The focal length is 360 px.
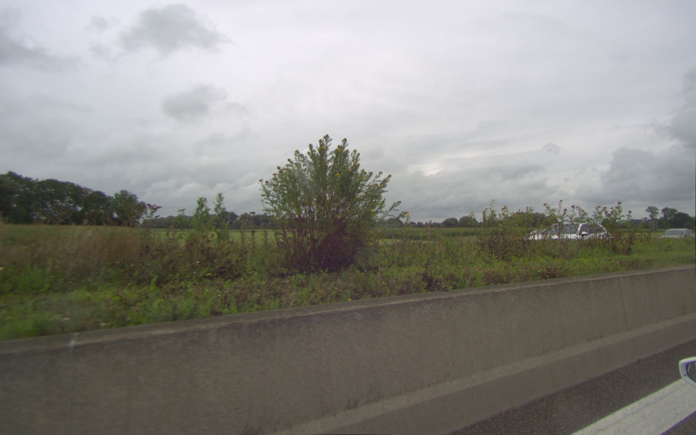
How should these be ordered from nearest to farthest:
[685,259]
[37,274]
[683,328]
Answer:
[37,274]
[683,328]
[685,259]

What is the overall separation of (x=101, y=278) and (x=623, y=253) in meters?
8.38

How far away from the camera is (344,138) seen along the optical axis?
174 inches

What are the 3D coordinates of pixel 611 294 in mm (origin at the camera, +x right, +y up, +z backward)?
(2931, -798, -4008)

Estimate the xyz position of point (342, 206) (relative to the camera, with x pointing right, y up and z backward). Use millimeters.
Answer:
(-107, 164, -4443)

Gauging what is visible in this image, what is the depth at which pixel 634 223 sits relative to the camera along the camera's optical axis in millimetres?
7865

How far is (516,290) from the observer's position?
125 inches

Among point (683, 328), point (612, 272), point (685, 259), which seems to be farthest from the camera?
point (685, 259)

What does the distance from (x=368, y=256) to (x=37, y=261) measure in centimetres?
330

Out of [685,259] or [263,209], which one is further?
[685,259]

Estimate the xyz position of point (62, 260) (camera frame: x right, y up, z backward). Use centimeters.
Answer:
(-274, -37, -340)

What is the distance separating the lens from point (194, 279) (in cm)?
343

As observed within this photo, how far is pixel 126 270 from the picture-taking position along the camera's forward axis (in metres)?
3.37

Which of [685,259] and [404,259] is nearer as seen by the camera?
[404,259]

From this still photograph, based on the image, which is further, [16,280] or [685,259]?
[685,259]

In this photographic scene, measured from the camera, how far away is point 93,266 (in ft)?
10.7

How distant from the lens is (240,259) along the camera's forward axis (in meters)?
4.18

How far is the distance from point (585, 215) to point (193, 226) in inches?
325

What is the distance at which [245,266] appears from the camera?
3.97 m

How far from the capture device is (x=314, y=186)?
4.73 m

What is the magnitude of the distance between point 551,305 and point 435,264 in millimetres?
1363

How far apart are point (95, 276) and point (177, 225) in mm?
1020

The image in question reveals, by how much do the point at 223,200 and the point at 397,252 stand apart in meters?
2.42
